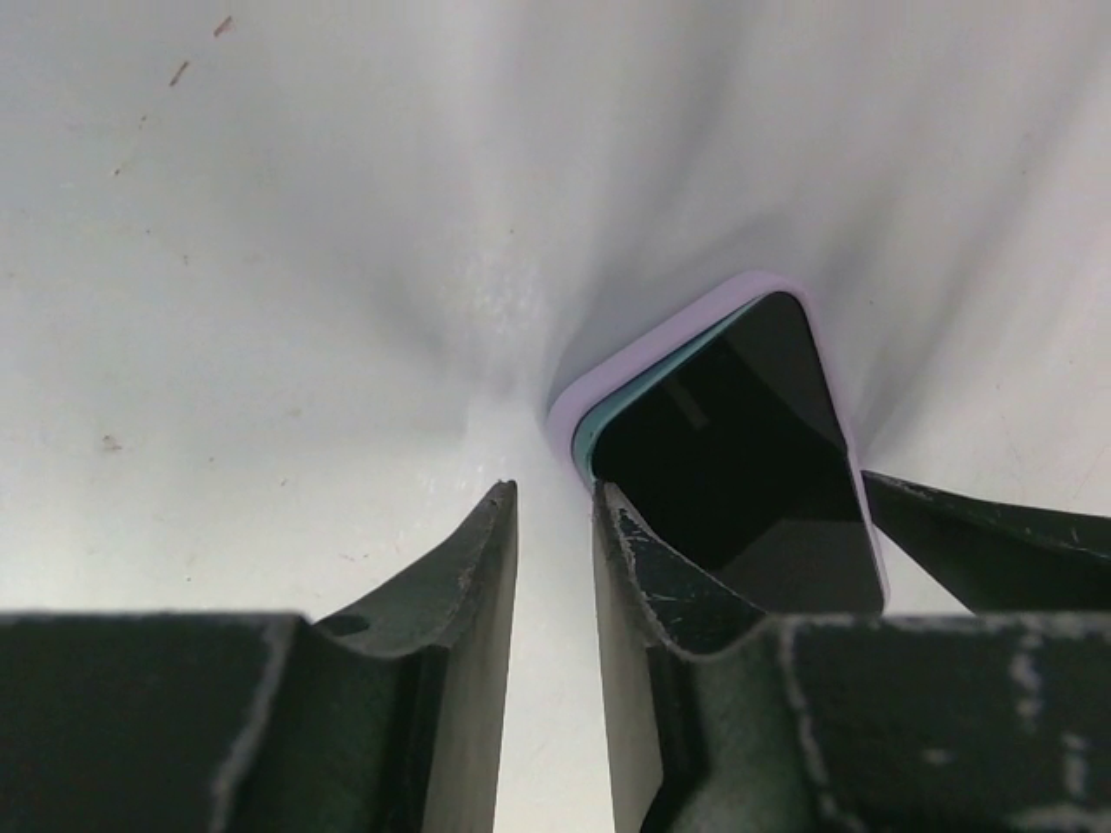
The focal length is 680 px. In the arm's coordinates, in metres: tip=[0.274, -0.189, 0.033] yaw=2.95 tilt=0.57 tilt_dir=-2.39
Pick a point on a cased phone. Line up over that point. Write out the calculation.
Cased phone: pixel (729, 452)
Spot straight below the gripper: (521, 450)
Error right in the picture ≈ 0.055 m
Error up in the picture ≈ -0.007 m
Picture right, in the arm's axes = (cos(yaw), sin(yaw)) = (cos(2.95), sin(2.95)) = (-0.982, 0.190)
Picture up, in the arm's axes = (-sin(yaw), cos(yaw)) = (-0.190, -0.982)
Move = error right · picture right + error up · picture up = 0.055 · (-0.982, 0.190) + (-0.007) · (-0.190, -0.982) = (-0.053, 0.017) m
Goal = tip + move = (0.274, -0.189) + (-0.053, 0.017) = (0.221, -0.172) m
Distance to move = √((-0.053)² + 0.017²) = 0.056 m
Lined up before the move (within 0.02 m)? 0.056 ≥ 0.02, so no
